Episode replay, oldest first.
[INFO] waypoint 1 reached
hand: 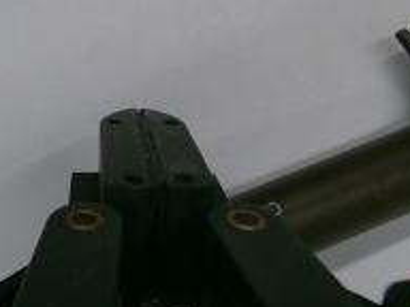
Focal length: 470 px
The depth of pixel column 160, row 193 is 7.9 cm.
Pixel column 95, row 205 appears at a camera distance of 7.4 cm.
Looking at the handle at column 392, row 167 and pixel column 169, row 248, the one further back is the handle at column 392, row 167.
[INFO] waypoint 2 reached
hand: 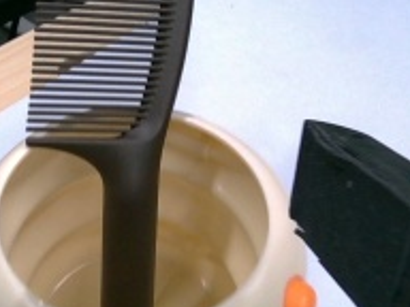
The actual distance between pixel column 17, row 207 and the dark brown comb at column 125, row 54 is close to 7.7 cm.
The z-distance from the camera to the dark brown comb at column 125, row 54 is 9.8 cm.
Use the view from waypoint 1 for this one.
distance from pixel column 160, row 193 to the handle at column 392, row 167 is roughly 5.2 cm
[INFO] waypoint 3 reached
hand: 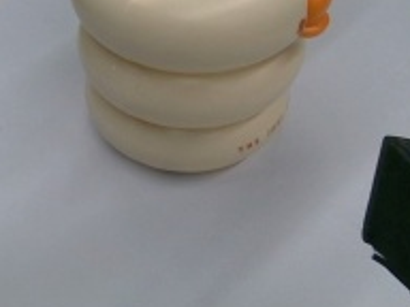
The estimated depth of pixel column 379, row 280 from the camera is 21.1 cm.
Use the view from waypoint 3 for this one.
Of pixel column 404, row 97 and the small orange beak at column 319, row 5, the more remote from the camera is pixel column 404, row 97.
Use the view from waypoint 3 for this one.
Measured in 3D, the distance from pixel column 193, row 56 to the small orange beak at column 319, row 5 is 4.8 cm.
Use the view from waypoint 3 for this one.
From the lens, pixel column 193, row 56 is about 17.0 cm away.
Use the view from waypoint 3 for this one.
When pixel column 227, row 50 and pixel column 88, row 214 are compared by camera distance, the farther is pixel column 88, row 214.
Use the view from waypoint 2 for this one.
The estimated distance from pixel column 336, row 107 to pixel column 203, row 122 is 19.4 cm.
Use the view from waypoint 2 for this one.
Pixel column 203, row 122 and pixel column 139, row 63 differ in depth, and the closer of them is pixel column 139, row 63.
